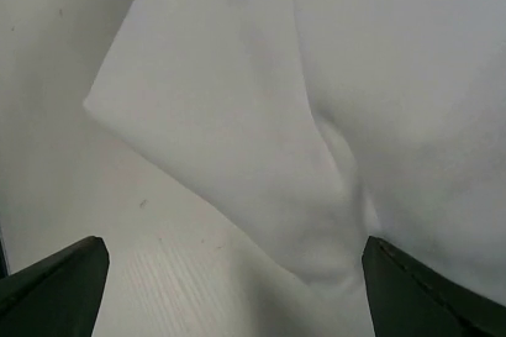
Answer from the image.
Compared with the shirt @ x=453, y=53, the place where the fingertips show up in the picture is lower.
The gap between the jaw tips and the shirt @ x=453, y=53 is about 3.4 inches.
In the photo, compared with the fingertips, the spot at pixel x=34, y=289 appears lower.
